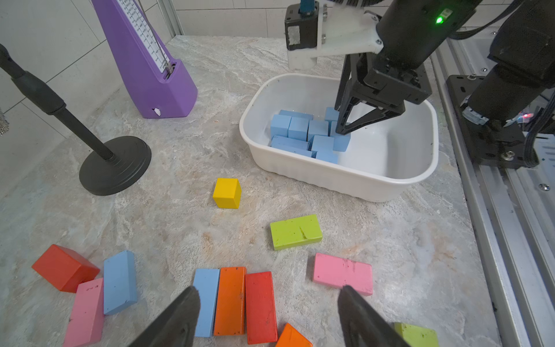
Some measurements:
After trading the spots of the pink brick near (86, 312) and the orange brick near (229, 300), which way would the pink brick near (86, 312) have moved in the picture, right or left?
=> right
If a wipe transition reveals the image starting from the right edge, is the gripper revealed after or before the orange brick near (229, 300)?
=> before
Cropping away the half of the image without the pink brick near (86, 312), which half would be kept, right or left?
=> left
